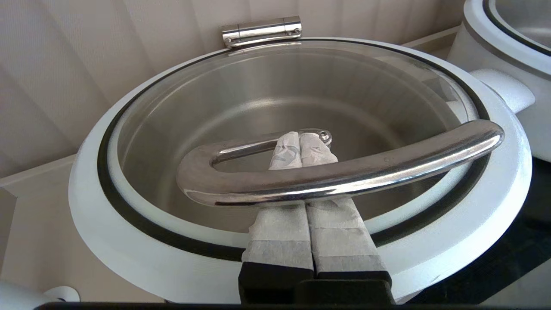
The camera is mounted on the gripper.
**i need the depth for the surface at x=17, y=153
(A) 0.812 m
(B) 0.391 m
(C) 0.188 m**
B

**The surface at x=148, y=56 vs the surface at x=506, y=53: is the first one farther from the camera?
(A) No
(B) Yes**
B

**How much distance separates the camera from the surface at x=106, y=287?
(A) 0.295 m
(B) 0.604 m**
A

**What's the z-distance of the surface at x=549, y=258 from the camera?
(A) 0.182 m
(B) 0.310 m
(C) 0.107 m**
B

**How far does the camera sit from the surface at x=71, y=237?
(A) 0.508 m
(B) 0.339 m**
B

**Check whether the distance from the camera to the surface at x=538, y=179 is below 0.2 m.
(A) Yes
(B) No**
B

